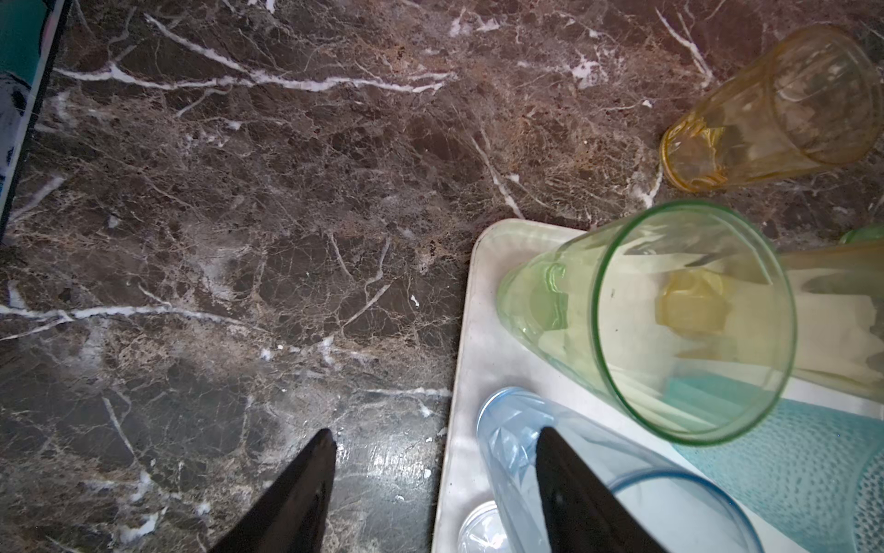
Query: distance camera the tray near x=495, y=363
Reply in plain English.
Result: The tray appears at a camera distance of 245 mm.
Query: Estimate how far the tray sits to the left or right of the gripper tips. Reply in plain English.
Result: Lining my fingers up with the tray takes a sideways move of 51 mm to the right.
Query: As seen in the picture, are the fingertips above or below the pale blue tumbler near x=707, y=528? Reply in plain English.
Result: In the picture, the fingertips are above the pale blue tumbler near x=707, y=528.
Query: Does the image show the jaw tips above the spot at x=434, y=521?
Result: Yes.
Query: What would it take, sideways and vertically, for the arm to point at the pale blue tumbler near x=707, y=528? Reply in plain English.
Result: To face the pale blue tumbler near x=707, y=528 head-on, the hand should translate 108 mm to the right and 52 mm down.
